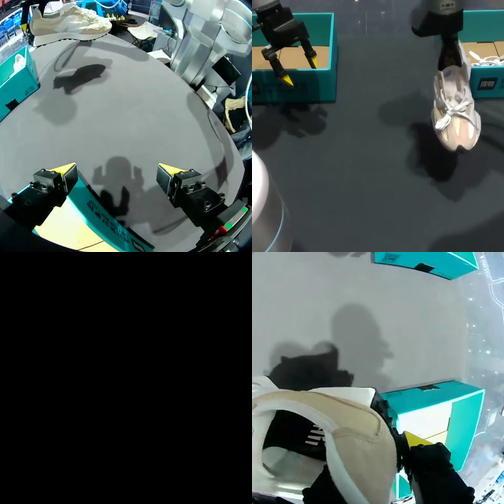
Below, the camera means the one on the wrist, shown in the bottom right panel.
Question: depth of the spot at (380, 323)
Answer: 35.3 centimeters

Question: depth of the spot at (373, 384)
Answer: 38.3 centimeters

Question: dist the spot at (380, 323) to the spot at (434, 304)?
Answer: 20.2 centimeters

Question: which one closer to camera, the spot at (444, 322) or the spot at (445, 416)?
Answer: The spot at (444, 322)

